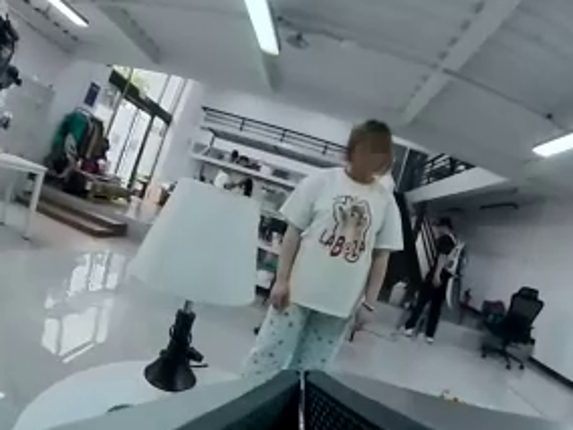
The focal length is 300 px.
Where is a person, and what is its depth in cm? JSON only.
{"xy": [331, 241], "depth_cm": 123.8}
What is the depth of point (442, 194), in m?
4.822
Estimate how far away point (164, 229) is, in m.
0.426
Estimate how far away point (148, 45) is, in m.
3.682
